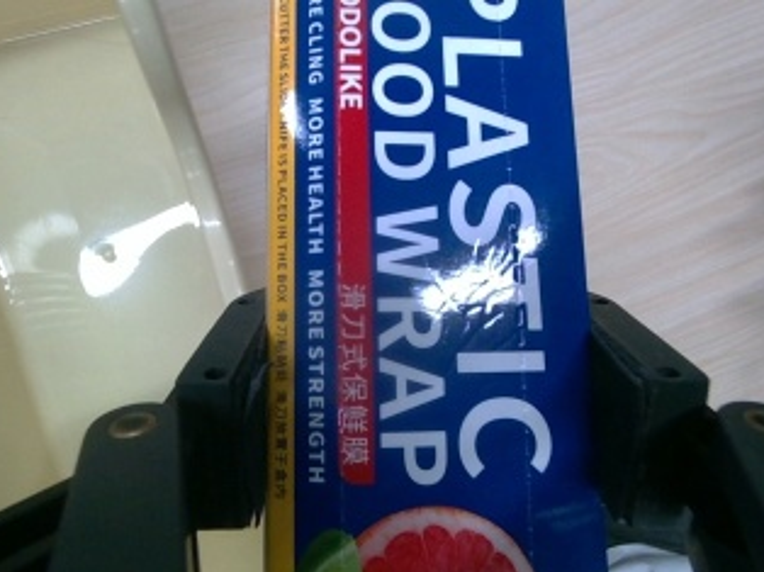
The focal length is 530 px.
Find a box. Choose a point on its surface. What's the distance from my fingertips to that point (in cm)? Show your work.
Where the fingertips would meet: at (412, 327), depth ≈ 11.4 cm
Box: at (429, 317), depth ≈ 8.6 cm
Ahead = object depth - fingertip depth = 8.6 - 11.4 = -2.8 cm
Right of the fingertips ≈ 0.0 cm
Down from the fingertips ≈ -0.3 cm
Straight-line distance = √(ahead² + right² + down²) = √((-2.8)² + 0.0² + (-0.3)²) = 2.8 cm
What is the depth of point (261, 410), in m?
0.080
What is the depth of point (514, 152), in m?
0.093
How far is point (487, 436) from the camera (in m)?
0.083
